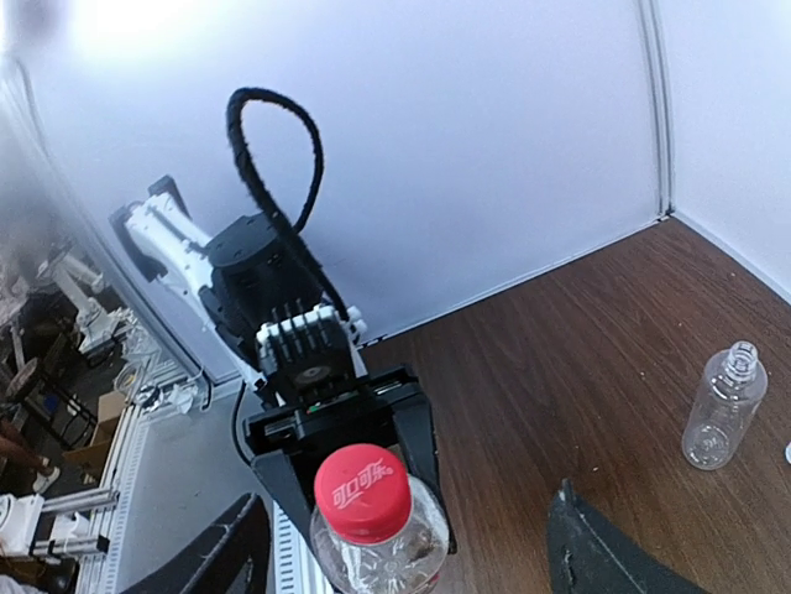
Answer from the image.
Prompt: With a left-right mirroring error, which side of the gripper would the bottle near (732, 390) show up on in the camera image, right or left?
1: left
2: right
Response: 1: left

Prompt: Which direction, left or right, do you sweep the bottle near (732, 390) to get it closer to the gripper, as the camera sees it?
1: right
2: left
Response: 2: left

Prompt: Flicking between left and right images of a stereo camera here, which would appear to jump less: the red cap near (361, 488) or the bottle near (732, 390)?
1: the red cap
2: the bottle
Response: 2: the bottle

